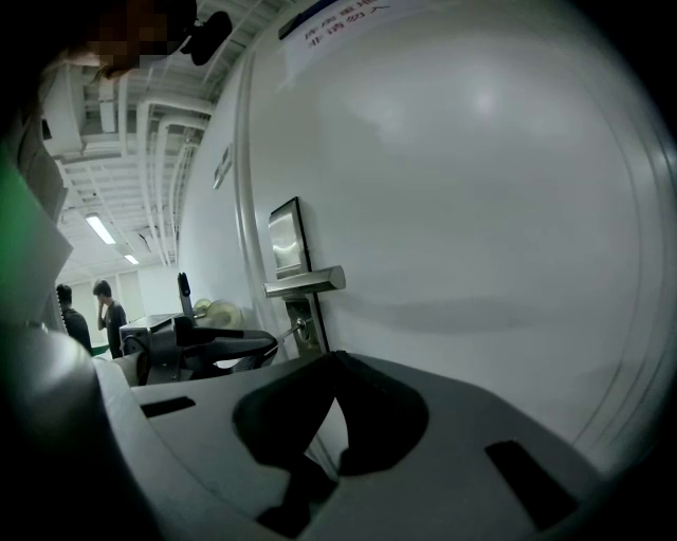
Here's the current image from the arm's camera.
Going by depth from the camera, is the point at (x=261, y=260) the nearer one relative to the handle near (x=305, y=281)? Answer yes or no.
no
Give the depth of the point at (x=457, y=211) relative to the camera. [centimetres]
11.9 centimetres
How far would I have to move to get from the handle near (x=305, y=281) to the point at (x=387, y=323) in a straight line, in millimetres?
106 millimetres
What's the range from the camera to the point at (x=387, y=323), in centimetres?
17.6 centimetres
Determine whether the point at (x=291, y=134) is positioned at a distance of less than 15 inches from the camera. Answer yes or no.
yes
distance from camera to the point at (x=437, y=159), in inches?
4.7 inches
